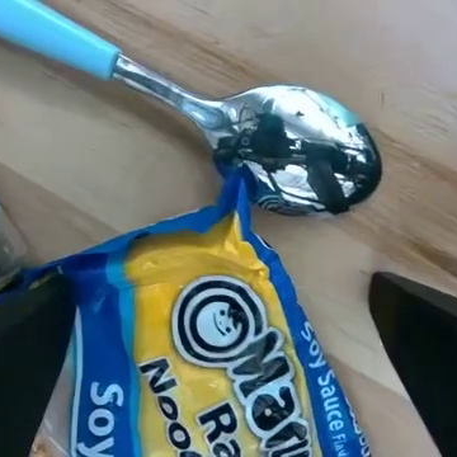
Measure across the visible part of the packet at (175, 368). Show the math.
Real span ≈ 6.0 cm
Endpoints: (70, 417), (303, 311)
Span in the image = √((303 − 70)² + (417 − 311)²) = 256 px
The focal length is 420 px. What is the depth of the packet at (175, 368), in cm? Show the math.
Distance = focal length × real span ÷ span in the image = 420 × 6.0 ÷ 256 = 9.8 cm
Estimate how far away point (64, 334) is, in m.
0.10
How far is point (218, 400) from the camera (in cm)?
9.3
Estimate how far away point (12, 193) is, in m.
0.12
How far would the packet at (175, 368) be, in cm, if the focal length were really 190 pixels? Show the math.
Distance = focal length × real span ÷ span in the image = 190 × 6.0 ÷ 256 = 4.5 cm
